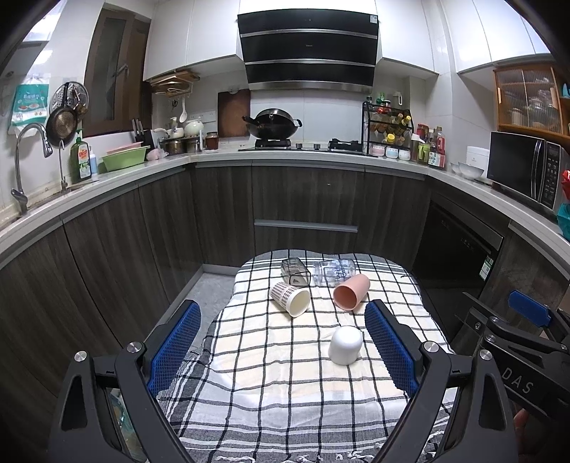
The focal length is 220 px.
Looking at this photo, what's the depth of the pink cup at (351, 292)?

565 millimetres

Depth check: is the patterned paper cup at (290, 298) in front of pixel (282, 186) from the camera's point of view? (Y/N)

Y

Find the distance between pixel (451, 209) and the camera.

779 millimetres

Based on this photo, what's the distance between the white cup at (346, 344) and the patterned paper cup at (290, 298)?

177 millimetres

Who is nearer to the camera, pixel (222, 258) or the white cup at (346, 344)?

the white cup at (346, 344)

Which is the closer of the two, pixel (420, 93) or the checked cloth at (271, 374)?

the checked cloth at (271, 374)

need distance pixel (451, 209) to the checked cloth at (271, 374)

982 millimetres

